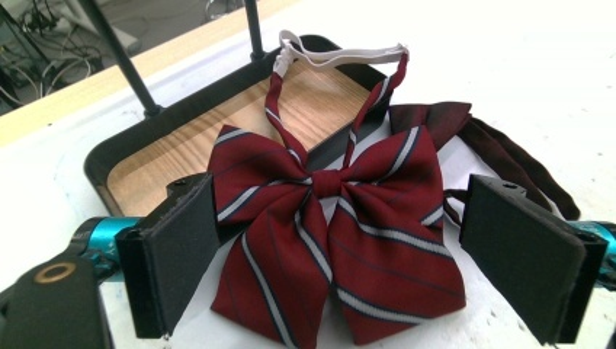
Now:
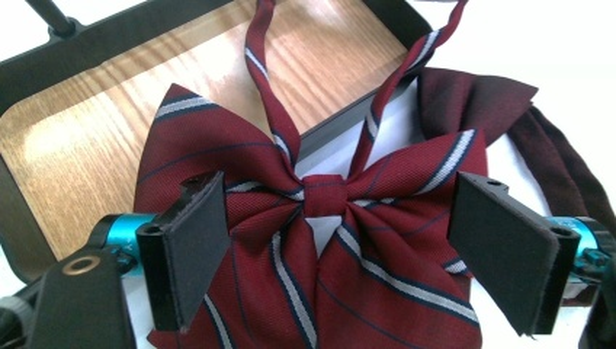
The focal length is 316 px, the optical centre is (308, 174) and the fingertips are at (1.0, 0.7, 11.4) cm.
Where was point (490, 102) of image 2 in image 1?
[438, 117]
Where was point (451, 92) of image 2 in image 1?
[411, 116]
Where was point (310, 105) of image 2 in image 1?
[313, 139]
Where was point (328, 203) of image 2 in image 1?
[329, 184]
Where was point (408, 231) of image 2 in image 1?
[390, 199]
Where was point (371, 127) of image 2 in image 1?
[352, 137]
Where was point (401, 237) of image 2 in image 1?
[385, 203]
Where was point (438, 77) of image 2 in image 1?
[401, 110]
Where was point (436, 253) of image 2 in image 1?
[413, 213]
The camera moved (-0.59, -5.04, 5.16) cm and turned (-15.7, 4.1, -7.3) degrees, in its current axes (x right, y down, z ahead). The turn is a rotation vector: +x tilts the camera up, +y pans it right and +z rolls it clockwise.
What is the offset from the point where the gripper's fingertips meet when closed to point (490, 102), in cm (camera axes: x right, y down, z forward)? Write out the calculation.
Match in image 1: (438, 117)
Lens distortion: small
Corrected for the turn = (438, 117) rotated by (15.7, -4.1, 7.3) degrees = (434, 41)
Disparity in y = 41 - 102 = -61 px
Pixels from centre = 41 - 174 = -133 px
Depth = (focal length * move down - pixels from centre * move ahead) / disparity = (316 * (-5.04) - (-133) * 5.16) / (-61) = (-1592.64 - (-686.28)) / (-61) = -906.36 / (-61) = 14.9 cm
Right of the camera = (x - centre x) * depth / focal length = (490 - 308) * 14.9 / 316 = 8.6 cm
Down from the camera = (y - centre y) * depth / focal length = (102 - 174) * 14.9 / 316 = -3.4 cm
Offset = (right, down, depth) - fingertips = (8.6, -3.4, 14.9) - (1.0, 0.7, 11.4) = (7.6, -4.1, 3.5) cm
Between the fingers? no
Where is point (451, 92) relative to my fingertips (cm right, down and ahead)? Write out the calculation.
Match in image 1: (411, 116)
Lens distortion: small
Corrected for the turn = (411, 116) rotated by (15.7, -4.1, 7.3) degrees = (407, 36)
Disparity in y = 36 - 92 = -56 px
Pixels from centre = 36 - 174 = -138 px
Depth = (focal length * move down - pixels from centre * move ahead) / disparity = (316 * (-5.04) - (-138) * 5.16) / (-56) = (-1592.64 - (-712.08)) / (-56) = -880.56 / (-56) = 15.7 cm
Right of the camera = (x - centre x) * depth / focal length = (451 - 308) * 15.7 / 316 = 7.1 cm
Down from the camera = (y - centre y) * depth / focal length = (92 - 174) * 15.7 / 316 = -4.1 cm
Offset = (right, down, depth) - fingertips = (7.1, -4.1, 15.7) - (1.0, 0.7, 11.4) = (6.1, -4.8, 4.3) cm
Between the fingers? no
